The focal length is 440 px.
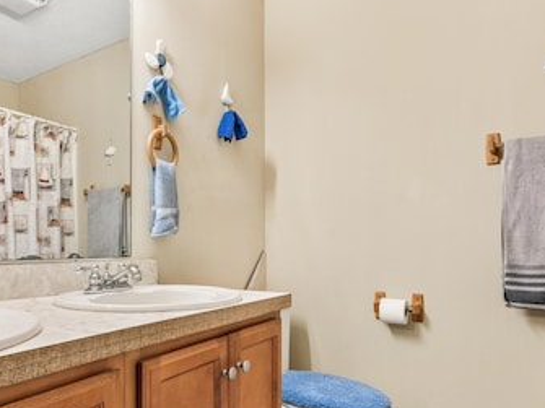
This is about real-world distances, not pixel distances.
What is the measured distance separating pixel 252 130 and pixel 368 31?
2.33 ft

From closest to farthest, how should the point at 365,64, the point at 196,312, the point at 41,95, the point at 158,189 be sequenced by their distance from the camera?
the point at 196,312 < the point at 41,95 < the point at 158,189 < the point at 365,64

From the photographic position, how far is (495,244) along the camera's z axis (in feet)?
6.20

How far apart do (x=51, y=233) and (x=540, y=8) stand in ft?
6.50

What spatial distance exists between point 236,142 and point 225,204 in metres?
0.32

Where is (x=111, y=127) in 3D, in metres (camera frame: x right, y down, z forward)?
(-0.56, -0.26, 1.48)

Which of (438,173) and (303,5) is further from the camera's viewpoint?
(303,5)

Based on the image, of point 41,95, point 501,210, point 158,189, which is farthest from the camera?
point 501,210

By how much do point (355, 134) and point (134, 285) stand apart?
1.30 meters

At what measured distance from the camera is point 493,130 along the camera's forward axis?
1925 mm

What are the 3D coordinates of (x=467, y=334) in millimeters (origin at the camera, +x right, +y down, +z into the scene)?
(792, 546, 1915)

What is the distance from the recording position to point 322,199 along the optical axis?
88.6 inches

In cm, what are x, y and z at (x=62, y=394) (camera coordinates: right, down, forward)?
(-33, 30, 64)

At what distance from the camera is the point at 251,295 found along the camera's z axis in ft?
4.33

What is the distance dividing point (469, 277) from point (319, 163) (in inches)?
33.3

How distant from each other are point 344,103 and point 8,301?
5.65 feet

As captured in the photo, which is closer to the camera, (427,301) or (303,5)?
(427,301)

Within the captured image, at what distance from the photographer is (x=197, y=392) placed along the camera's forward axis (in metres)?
0.95

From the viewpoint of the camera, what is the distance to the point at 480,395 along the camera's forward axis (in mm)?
1878

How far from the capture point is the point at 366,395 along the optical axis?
164cm

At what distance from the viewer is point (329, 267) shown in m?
2.20

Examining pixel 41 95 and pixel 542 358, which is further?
pixel 542 358

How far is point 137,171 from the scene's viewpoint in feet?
5.14
